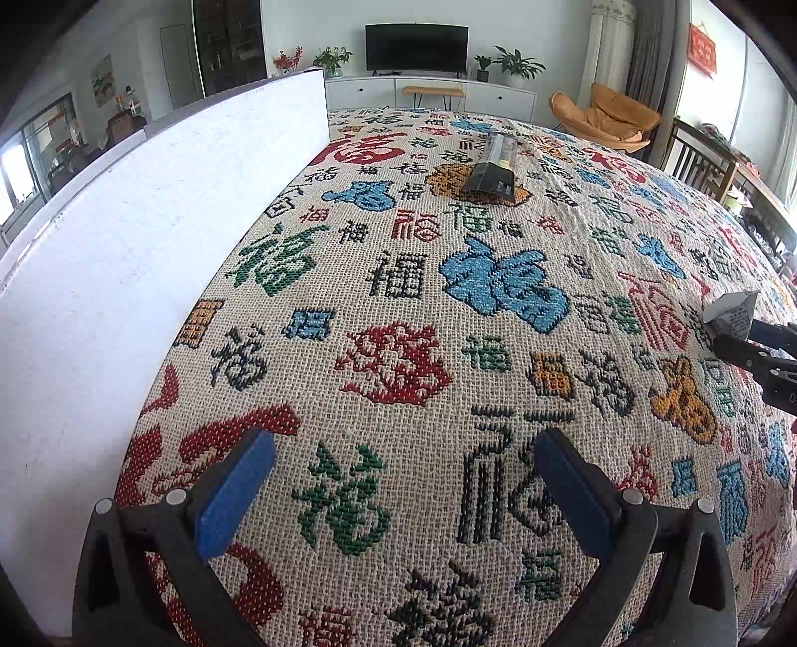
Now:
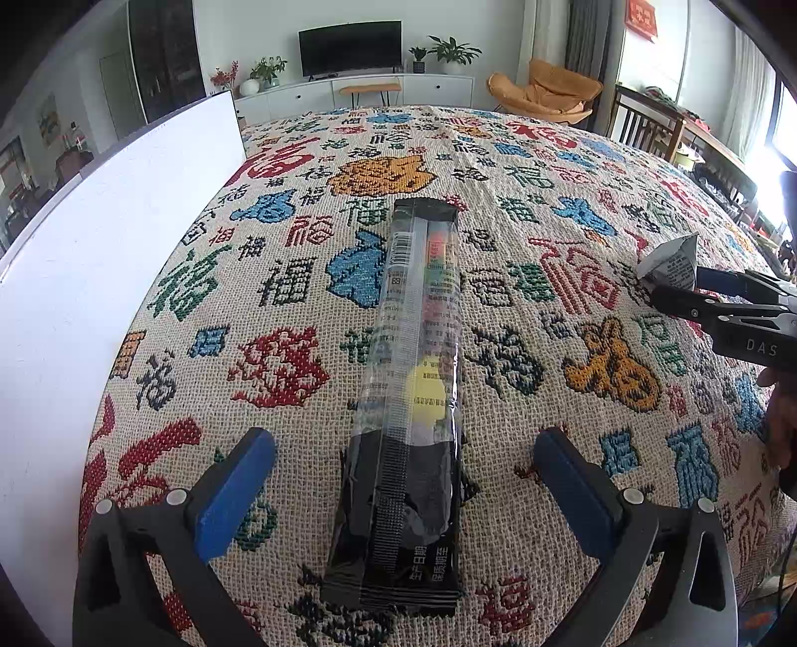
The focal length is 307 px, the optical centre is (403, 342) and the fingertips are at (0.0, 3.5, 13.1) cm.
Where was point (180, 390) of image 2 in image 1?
[273, 373]
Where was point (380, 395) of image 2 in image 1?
[503, 404]
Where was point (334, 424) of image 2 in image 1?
[458, 428]
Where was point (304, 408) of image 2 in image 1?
[426, 409]
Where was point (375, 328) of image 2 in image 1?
[495, 337]
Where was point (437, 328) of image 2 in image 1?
[550, 345]
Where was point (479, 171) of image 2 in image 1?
[569, 196]
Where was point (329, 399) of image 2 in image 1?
[452, 402]
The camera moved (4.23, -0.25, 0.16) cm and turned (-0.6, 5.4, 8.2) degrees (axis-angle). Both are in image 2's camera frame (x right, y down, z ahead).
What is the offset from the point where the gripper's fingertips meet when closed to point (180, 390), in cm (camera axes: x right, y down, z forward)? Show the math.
In image 1: (273, 373)
Lens distortion: too large to triangulate
Depth ≈ 12.1 cm
Right of the camera ≈ -11.0 cm
Down from the camera ≈ 2.4 cm
From the fingertips = (right, down, depth) - fingertips = (-11.0, 2.4, 12.1) - (0.0, 3.5, 13.1) = (-11.0, -1.1, -1.0) cm
Between the fingers? no
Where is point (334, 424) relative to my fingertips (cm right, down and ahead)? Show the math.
In image 1: (458, 428)
Lens distortion: small
Without the rotation = (458, 428) rotated by (0.6, -5.4, -8.2) degrees = (440, 417)
Shift in x = 440 - 334 = 106 px
Pixels from centre = 440 - 403 = 37 px
Depth = (focal length * move right - pixels from centre * move ahead) / shift = (307 * 4.23 - 37 * 0.16) / 106 = (1298.61 - 5.92) / 106 = 1292.69 / 106 = 12.2 cm
Right of the camera ≈ -2.8 cm
Down from the camera ≈ 3.4 cm
From the fingertips = (right, down, depth) - fingertips = (-2.8, 3.4, 12.2) - (0.0, 3.5, 13.1) = (-2.8, -0.1, -0.9) cm
Between the fingers? maybe
